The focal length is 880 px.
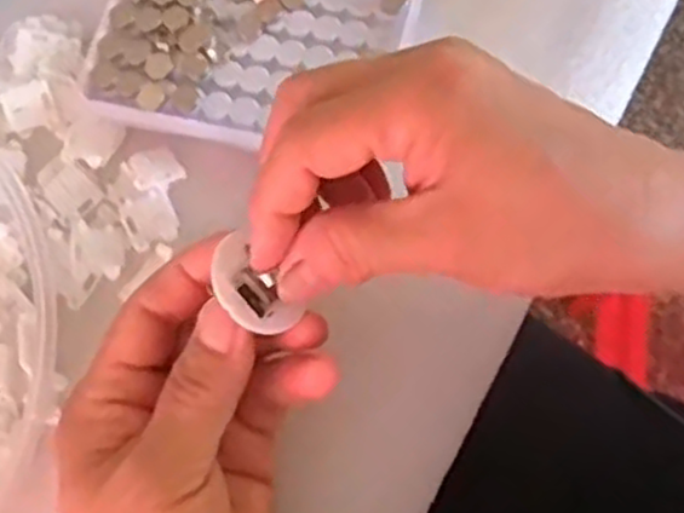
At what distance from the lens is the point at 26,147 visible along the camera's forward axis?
34.9 cm

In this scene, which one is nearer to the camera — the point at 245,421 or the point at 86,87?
the point at 245,421

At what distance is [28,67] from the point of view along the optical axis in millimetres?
356

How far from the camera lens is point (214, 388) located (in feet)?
0.838

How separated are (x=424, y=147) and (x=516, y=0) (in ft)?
0.564

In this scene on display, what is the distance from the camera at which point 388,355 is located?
0.330m

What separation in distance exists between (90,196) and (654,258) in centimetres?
21.0

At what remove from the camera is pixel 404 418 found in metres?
0.330

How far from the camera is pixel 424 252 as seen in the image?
0.787ft

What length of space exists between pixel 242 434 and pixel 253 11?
0.176 metres

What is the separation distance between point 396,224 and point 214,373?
69 mm

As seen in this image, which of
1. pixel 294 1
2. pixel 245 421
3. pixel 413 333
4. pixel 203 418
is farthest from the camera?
pixel 294 1

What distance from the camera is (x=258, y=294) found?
0.863 feet

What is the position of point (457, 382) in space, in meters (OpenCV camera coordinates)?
(0.042, 0.046, 0.329)

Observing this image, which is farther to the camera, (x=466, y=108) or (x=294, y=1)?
(x=294, y=1)

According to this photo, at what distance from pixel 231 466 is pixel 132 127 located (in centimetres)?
14.6

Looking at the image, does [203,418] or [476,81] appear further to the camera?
[203,418]

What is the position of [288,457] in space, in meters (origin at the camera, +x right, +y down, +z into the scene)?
(-0.020, 0.072, 0.321)

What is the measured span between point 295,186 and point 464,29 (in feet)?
0.535

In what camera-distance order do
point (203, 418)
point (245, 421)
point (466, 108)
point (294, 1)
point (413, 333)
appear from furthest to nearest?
point (294, 1) > point (413, 333) > point (245, 421) > point (203, 418) > point (466, 108)

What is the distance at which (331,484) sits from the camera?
0.323 m

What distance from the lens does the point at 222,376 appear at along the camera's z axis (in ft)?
0.841

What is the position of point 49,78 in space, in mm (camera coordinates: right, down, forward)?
(-122, -75, 354)
